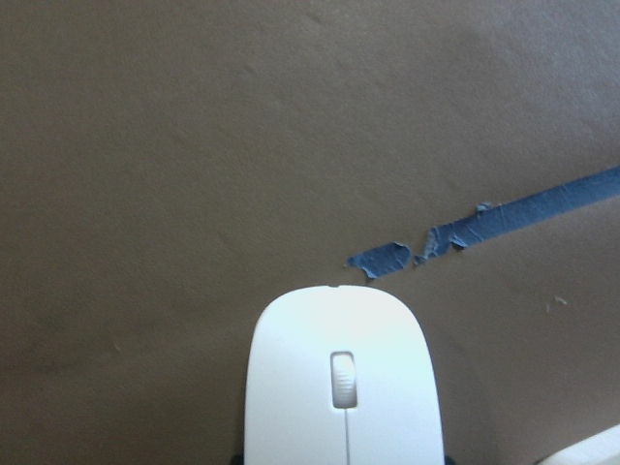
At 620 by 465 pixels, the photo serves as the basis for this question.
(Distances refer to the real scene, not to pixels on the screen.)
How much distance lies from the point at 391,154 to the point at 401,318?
6.0cm

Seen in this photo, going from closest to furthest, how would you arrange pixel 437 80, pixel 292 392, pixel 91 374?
pixel 292 392, pixel 91 374, pixel 437 80

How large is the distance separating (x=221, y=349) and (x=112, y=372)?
0.04 meters

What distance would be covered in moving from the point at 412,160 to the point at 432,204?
0.02 meters

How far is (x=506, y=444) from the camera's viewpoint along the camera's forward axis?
15.0 centimetres

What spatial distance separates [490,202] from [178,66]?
0.395 feet

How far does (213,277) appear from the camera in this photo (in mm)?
151

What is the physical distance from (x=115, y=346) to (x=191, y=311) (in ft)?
0.09

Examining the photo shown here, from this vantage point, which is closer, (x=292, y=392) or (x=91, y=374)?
(x=292, y=392)

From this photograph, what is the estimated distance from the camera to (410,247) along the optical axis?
15.7cm

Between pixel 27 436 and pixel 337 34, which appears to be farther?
pixel 337 34

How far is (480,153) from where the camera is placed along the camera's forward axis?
162 millimetres

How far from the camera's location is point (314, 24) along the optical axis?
16.4cm

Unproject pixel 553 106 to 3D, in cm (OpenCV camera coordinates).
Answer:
(9.0, -4.8, 16.7)

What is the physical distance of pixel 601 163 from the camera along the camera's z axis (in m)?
0.17

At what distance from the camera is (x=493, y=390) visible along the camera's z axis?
15.2cm

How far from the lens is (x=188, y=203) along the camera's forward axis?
153 millimetres

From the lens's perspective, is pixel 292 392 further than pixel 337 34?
No

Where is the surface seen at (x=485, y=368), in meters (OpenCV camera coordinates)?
(0.060, 0.045, 0.153)

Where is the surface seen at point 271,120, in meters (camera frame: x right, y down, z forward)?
(-0.014, -0.040, 0.159)

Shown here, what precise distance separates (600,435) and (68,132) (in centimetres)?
20.8

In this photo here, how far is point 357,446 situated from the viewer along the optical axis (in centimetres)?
11.9

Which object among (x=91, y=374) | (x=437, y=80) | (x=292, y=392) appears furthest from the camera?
(x=437, y=80)
